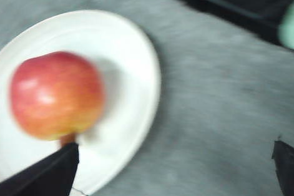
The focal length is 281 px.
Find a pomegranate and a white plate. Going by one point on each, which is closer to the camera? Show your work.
Pomegranate: pixel (57, 93), depth ≈ 21.9 cm
White plate: pixel (127, 59), depth ≈ 29.0 cm
Compare the depths: 21.9 < 29.0
Closer to the camera: pomegranate
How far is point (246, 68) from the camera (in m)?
0.265
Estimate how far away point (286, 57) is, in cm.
26.1
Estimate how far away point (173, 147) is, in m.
0.251
